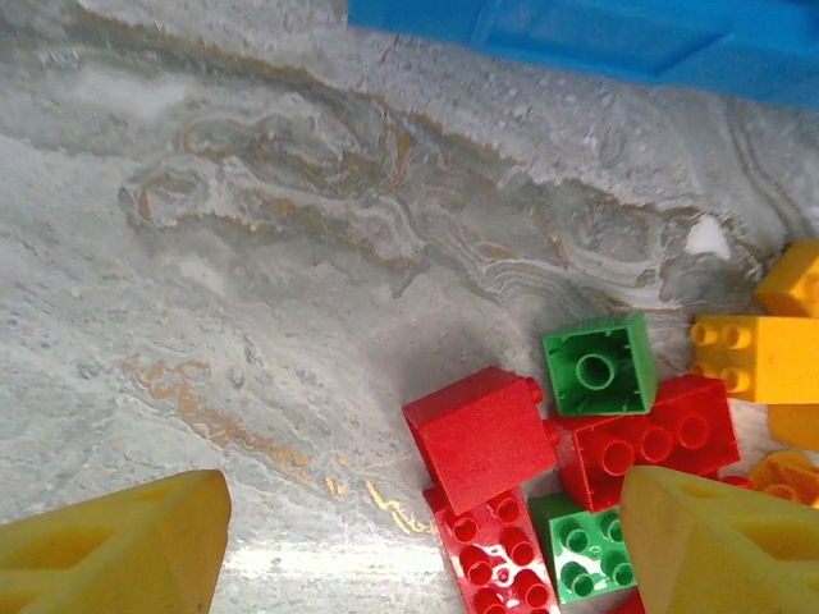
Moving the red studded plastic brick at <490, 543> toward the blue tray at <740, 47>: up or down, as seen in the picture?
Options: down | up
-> up
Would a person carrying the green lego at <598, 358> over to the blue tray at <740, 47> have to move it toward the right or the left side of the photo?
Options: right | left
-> right
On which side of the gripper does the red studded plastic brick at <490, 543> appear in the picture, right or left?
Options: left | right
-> right
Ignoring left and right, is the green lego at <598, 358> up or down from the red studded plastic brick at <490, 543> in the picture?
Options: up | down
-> up
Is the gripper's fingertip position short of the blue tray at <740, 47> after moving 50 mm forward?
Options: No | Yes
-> Yes
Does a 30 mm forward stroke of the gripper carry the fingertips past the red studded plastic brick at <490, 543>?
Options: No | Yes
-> No
